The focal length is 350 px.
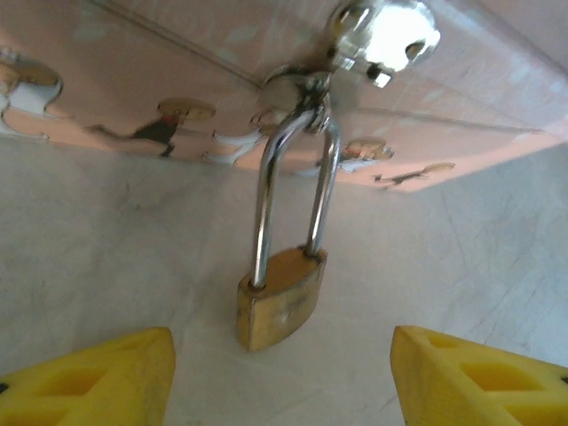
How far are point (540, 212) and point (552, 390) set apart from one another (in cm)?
27.5

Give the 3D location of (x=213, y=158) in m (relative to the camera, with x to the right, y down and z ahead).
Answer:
(-0.021, -0.018, 0.114)

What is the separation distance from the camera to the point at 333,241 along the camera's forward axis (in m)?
0.144

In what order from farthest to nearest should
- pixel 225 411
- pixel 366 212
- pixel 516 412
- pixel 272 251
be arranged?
pixel 366 212
pixel 272 251
pixel 225 411
pixel 516 412

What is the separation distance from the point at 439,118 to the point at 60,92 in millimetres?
93

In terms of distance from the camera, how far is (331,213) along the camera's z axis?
0.483 feet

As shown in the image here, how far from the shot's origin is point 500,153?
5.03 inches

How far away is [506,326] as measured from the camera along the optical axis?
0.681ft

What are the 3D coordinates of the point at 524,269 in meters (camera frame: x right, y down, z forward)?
(0.169, 0.038, 0.238)

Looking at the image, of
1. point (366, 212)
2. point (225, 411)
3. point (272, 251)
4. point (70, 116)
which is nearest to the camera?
point (70, 116)

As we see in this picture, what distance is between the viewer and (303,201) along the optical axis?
0.459 ft

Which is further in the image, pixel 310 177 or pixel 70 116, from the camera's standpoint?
pixel 310 177

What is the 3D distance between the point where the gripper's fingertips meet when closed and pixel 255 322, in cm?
1.0

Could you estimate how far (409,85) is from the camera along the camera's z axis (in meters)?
0.077

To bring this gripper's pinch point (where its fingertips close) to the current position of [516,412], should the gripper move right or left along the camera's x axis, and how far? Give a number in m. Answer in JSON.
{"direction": "right", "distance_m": 0.039}

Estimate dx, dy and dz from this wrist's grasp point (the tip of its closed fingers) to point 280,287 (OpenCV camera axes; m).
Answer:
(0.000, -0.015, 0.003)

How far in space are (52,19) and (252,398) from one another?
108 millimetres

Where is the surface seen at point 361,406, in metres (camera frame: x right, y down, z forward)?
(0.032, 0.074, 0.133)

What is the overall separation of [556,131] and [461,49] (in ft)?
0.234

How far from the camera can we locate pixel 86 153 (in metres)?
0.099

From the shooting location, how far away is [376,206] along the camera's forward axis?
165 mm

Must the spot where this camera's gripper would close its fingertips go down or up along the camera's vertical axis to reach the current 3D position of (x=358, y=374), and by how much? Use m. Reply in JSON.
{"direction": "down", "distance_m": 0.027}

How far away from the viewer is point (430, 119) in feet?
0.314

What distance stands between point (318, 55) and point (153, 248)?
0.234 feet

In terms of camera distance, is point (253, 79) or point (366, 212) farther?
point (366, 212)

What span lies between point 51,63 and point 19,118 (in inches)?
1.11

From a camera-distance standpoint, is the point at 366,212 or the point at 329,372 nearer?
the point at 329,372
